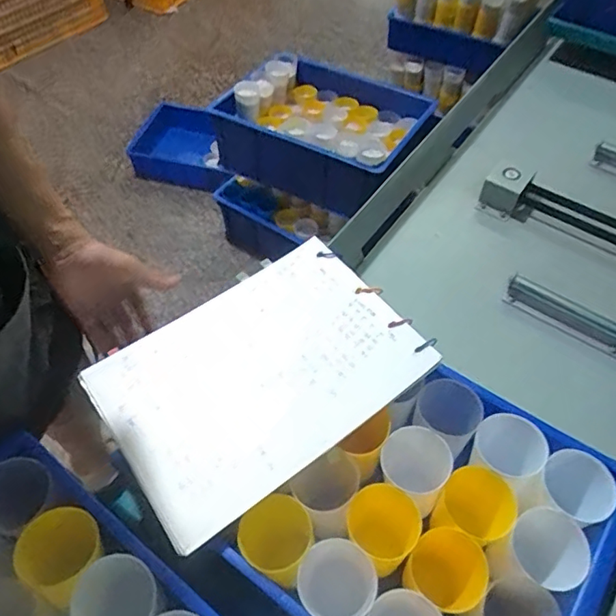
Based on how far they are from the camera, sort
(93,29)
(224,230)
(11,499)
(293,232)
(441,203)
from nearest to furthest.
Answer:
(11,499) < (441,203) < (293,232) < (224,230) < (93,29)

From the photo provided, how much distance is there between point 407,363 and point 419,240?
1.435 feet

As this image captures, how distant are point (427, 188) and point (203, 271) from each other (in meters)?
0.817

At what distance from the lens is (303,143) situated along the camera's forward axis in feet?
3.944

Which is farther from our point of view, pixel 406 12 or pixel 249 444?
pixel 406 12

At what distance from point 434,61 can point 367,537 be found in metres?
1.411

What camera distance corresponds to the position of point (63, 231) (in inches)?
19.96

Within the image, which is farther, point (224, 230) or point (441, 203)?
point (224, 230)

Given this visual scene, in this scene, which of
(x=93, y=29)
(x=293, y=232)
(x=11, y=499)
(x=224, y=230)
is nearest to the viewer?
(x=11, y=499)

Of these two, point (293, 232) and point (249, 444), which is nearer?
point (249, 444)

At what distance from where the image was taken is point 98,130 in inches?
71.50

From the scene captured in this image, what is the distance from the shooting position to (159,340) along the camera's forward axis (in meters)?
0.545

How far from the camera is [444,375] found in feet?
1.764

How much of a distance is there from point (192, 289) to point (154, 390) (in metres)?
0.989

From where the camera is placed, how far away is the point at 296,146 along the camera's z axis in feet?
3.988

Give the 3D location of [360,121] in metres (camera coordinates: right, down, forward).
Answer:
(0.127, -0.454, 1.312)

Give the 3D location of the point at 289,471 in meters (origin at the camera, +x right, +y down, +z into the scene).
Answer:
(-0.016, 0.143, 0.471)

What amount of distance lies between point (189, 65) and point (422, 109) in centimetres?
112.1

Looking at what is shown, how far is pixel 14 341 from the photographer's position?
465mm

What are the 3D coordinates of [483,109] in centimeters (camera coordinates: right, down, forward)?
(35.6, -40.2, 109.0)

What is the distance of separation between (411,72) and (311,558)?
146.5cm

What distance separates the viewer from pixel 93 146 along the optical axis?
177.7 cm

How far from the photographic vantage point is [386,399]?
0.497 m
